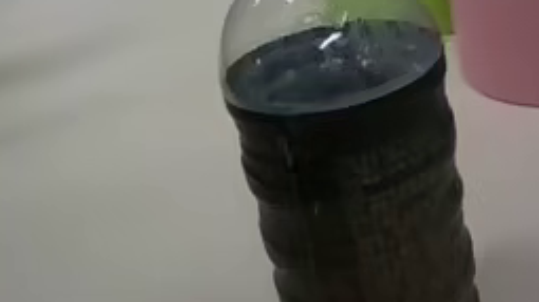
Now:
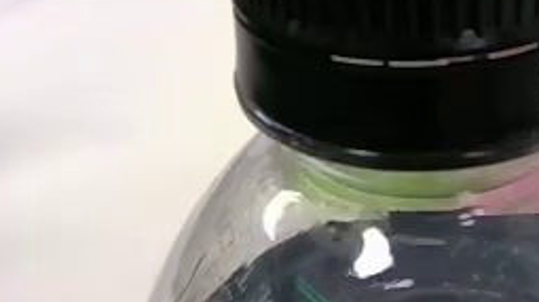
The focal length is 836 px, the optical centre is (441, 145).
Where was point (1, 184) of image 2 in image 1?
[99, 71]
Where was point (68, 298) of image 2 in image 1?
[153, 128]
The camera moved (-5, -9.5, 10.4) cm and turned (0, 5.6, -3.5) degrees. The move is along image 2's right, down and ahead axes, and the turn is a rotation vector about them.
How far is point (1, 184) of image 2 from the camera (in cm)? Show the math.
Match in image 1: (99, 71)
Lens distortion: too large to triangulate
Depth by eye: about 48.5 cm
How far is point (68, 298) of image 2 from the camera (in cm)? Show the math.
Match in image 1: (153, 128)
Lens distortion: small
Without the rotation = (153, 128) rotated by (0, -5.6, 3.5) degrees = (60, 107)
Disparity in y = 107 - 298 = -191 px
Pixels from centre = 107 - 145 = -38 px
Depth = (focal length * move down - pixels from centre * move ahead) / disparity = (836 * (-9.5) - (-38) * 10.4) / (-191) = (-7942 - (-395.2)) / (-191) = -7546.8 / (-191) = 39.5 cm
